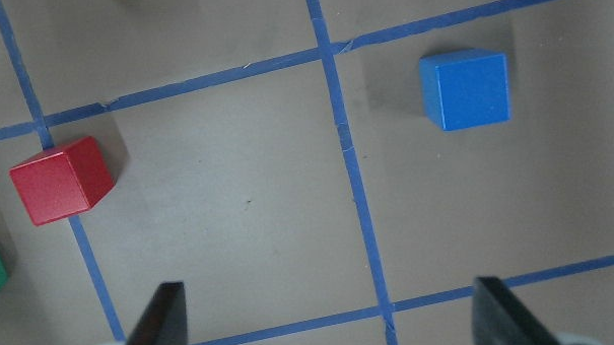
The side offset from the fingertips to the red block near (60, 183) works out to 19 cm to the left.
Laterally, the blue block near (464, 81) lies away from the gripper tips by 11 cm to the right.
The remaining forward travel before the fingers are even with the red block near (60, 183) is 20 cm.
Pointing the TCP at the blue block near (464, 81) means moving it in the image up.
Projected onto the approach axis, the distance from the fingertips to the blue block near (464, 81) comes to 18 cm.
